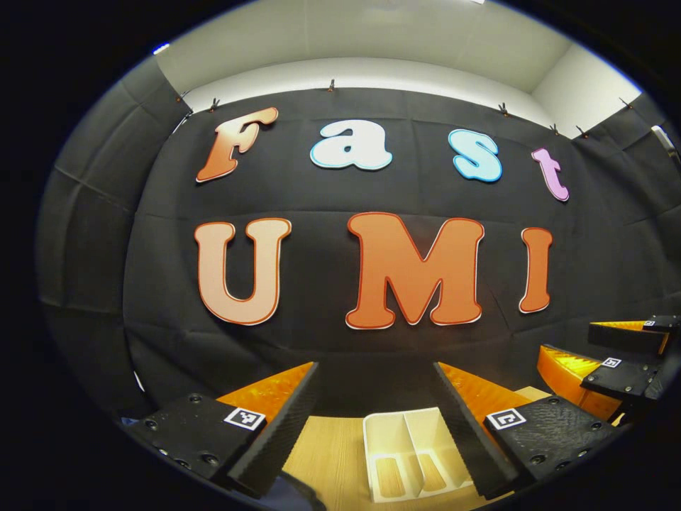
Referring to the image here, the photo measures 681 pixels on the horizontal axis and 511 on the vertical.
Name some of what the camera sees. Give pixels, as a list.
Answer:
- white bookshelf (412, 454)
- wooden table (334, 447)

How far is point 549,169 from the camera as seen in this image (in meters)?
0.548

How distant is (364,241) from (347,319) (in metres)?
0.228

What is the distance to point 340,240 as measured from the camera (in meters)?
0.574

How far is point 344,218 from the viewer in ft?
1.896

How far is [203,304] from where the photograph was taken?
610 millimetres

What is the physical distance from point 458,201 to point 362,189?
0.277m

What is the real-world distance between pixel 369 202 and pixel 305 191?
0.179 metres

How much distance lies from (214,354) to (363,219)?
0.668 meters

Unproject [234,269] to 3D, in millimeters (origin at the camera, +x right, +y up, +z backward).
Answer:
(-306, -42, -600)

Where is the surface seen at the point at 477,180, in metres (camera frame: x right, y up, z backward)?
(0.412, 0.268, -0.569)

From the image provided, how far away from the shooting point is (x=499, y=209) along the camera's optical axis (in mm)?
556

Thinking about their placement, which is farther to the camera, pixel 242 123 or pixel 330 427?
pixel 242 123

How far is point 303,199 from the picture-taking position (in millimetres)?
594

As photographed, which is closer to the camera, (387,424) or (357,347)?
(387,424)

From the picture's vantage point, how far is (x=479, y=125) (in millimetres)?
582

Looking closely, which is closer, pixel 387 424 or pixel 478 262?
pixel 387 424

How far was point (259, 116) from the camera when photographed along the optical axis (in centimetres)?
63.9
